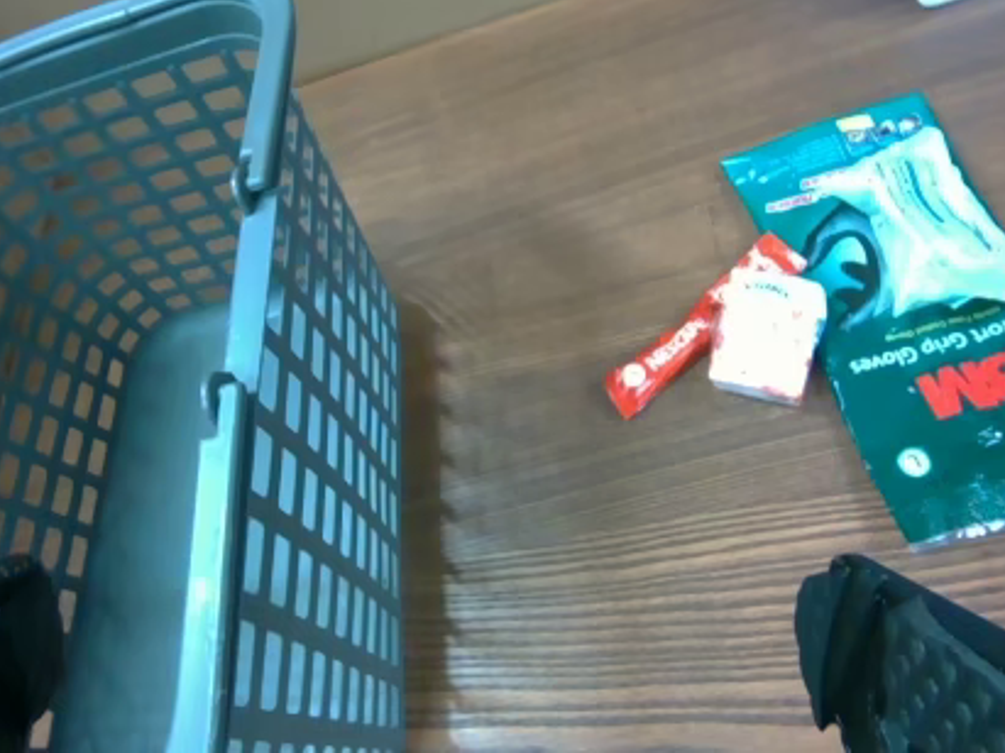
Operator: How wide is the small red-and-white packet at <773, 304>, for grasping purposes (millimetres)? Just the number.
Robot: 57
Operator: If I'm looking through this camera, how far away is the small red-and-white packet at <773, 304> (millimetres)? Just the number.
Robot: 481
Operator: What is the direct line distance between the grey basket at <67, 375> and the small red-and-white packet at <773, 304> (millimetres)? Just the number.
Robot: 502
